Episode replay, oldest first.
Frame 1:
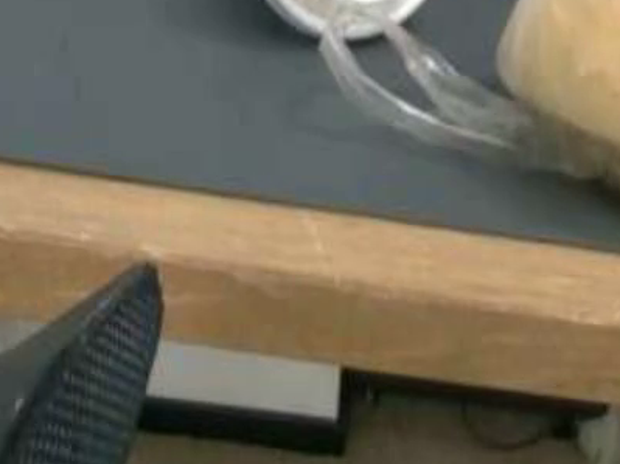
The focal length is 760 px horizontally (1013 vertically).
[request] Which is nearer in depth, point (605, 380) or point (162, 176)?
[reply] Point (605, 380).
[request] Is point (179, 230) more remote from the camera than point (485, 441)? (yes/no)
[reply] No.
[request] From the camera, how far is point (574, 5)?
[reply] 7.8 inches.
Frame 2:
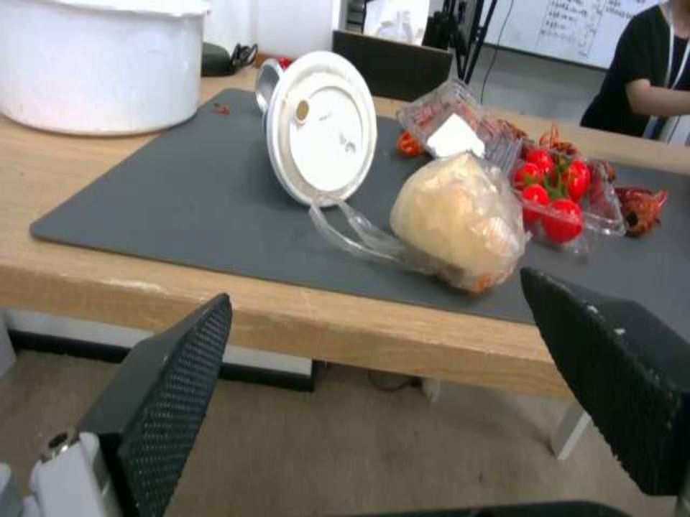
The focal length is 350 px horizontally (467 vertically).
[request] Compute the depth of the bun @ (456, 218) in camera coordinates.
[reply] 8.0 inches.
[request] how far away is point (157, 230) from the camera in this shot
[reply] 9.3 inches.
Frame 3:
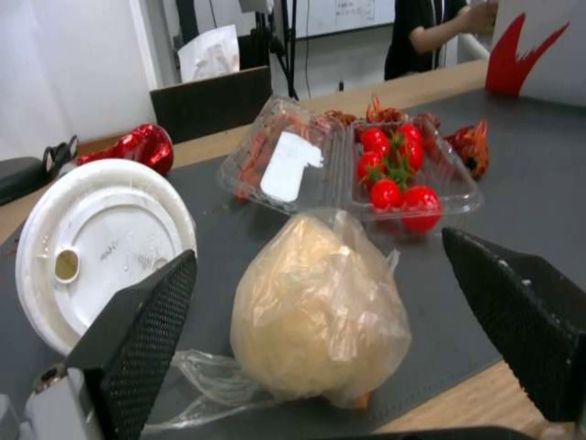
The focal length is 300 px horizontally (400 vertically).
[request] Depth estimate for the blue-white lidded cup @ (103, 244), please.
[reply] 6.2 inches.
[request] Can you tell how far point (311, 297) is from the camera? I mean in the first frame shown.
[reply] 7.7 inches.
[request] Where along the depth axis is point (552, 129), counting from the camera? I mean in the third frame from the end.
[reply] 8.5 inches.
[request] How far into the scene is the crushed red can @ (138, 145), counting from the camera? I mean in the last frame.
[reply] 14.7 inches.
